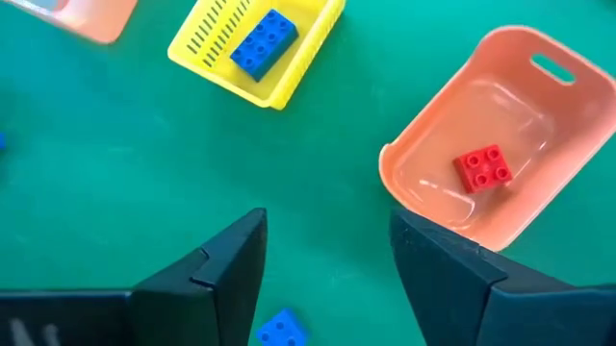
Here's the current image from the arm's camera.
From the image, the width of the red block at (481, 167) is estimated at 36 mm.
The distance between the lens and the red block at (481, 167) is 254 mm.
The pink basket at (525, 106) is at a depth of 268 mm.
